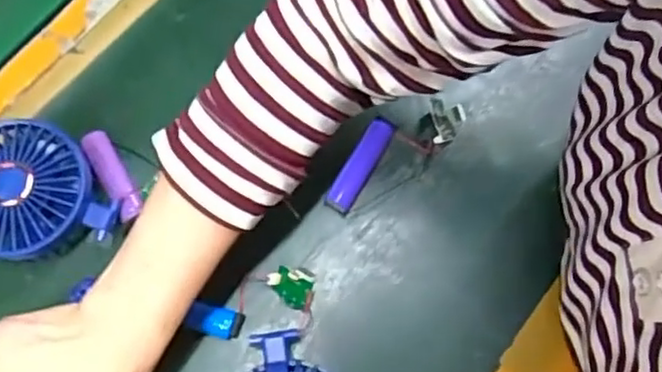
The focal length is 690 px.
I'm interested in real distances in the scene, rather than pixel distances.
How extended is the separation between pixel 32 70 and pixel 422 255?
0.997 ft

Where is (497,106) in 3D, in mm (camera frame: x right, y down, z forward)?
(114, -54, 468)

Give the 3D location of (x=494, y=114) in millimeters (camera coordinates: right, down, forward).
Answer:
(112, -49, 469)

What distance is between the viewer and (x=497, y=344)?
0.44 metres

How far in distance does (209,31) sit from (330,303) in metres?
0.22

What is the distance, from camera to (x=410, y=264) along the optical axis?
460 millimetres

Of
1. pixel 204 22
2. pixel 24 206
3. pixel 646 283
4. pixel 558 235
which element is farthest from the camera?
pixel 204 22

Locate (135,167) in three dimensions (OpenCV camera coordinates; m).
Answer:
(-0.134, -0.013, 0.470)

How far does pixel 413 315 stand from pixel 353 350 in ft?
0.15

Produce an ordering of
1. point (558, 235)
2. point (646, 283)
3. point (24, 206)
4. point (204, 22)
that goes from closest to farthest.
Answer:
1. point (646, 283)
2. point (24, 206)
3. point (558, 235)
4. point (204, 22)

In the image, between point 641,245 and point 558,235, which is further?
point 558,235

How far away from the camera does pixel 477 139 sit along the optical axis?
473mm

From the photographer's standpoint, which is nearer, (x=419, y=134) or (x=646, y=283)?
(x=646, y=283)

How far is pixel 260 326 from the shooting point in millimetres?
441

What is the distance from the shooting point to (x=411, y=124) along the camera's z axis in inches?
18.63

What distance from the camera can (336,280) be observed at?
45.1cm

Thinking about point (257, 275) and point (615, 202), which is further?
point (257, 275)

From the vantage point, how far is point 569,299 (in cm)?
40.9

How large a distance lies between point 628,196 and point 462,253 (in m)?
0.17

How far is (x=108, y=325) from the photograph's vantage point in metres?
0.36

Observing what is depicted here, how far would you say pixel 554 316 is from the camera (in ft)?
1.45

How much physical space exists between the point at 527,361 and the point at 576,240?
0.314 feet

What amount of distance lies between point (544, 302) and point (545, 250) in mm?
37
